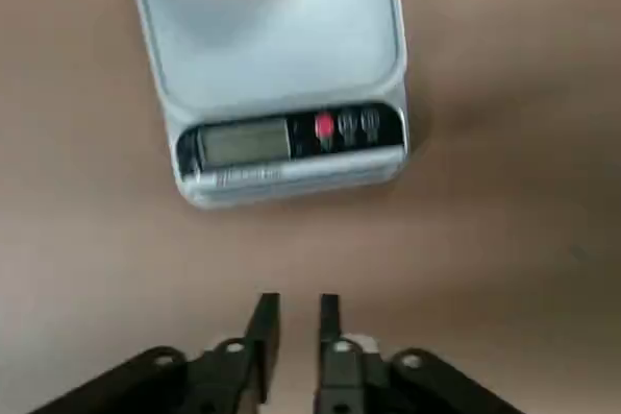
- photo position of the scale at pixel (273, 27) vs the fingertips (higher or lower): Higher
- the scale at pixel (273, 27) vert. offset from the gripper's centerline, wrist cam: Up by 12.9 cm
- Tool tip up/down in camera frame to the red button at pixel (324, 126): Up
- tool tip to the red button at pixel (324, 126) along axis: 10.8 cm
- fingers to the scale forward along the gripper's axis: 8.7 cm
